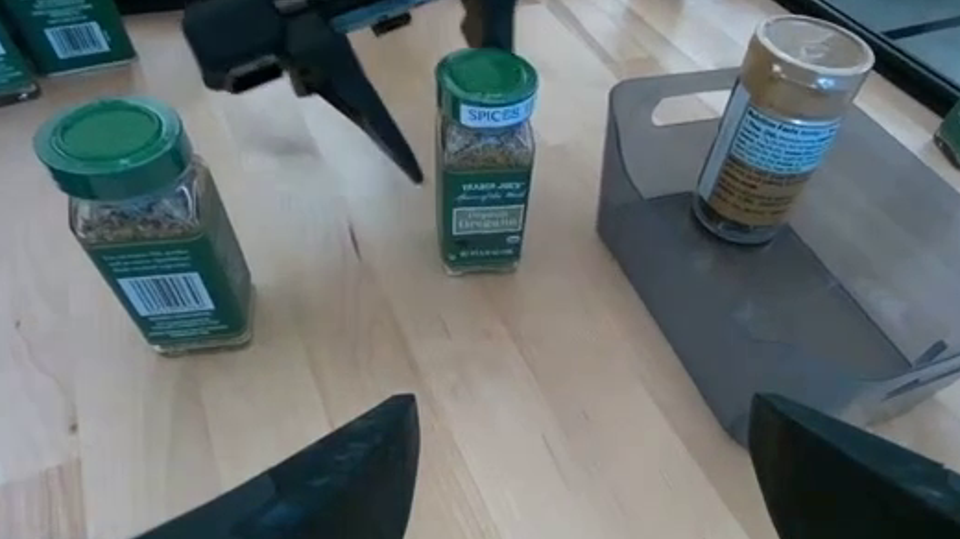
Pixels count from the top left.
1. In a sideways sweep starting at the far right edge of the camera view, does the gripper line up with the lid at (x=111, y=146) before or after its current spot?
Options: after | before
after
2. With sorted(objs, key=lambda o: -o.x), would the lid appear after or before a detection at the image's centre column?
Options: before | after
after
